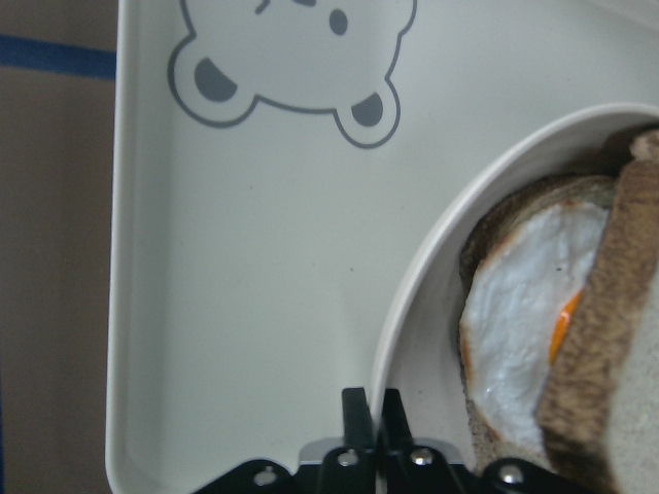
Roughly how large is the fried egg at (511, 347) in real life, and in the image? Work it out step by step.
Real size ≈ 8.4 cm
Opposite edges: (489, 427), (551, 206)
Size in pixels = √((551 − 489)² + (427 − 206)²) = 230 px
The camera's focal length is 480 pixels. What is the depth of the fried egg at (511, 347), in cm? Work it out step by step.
Depth = focal length × real size ÷ size in pixels = 480 × 8.4 ÷ 230 = 17.5 cm
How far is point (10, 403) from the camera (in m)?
0.168
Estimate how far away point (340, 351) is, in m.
0.225
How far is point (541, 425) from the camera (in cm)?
17.2
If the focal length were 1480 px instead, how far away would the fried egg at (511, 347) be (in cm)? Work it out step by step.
Depth = focal length × real size ÷ size in pixels = 1480 × 8.4 ÷ 230 = 54.1 cm
